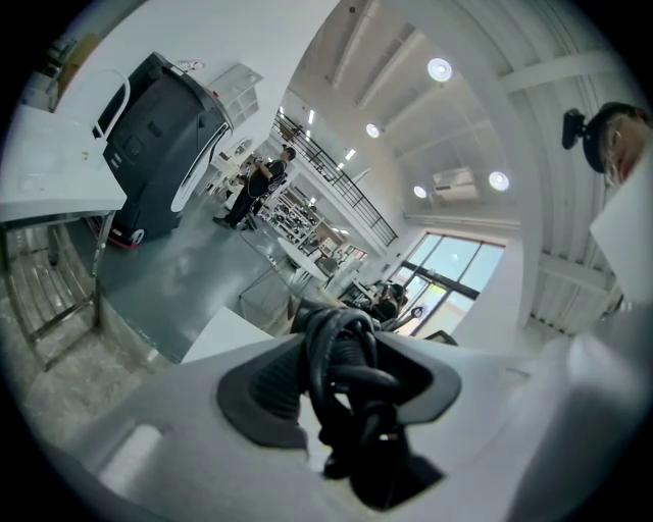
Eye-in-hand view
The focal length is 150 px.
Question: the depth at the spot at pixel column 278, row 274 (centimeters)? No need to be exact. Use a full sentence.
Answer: Along the camera's viewing axis, the spot at pixel column 278, row 274 is 243 cm out.

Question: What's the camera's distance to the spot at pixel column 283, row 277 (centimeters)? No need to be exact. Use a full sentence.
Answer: From the lens, the spot at pixel column 283, row 277 is about 250 cm away.

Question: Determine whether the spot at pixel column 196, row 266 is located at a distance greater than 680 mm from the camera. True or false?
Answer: True

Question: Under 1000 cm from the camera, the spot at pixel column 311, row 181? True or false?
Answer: True

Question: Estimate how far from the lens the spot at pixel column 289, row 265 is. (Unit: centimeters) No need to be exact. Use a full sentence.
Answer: The spot at pixel column 289, row 265 sits 330 cm from the camera.

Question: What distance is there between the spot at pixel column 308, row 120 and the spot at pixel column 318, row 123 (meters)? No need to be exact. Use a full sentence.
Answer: Between the spot at pixel column 308, row 120 and the spot at pixel column 318, row 123, the distance is 0.50 m.

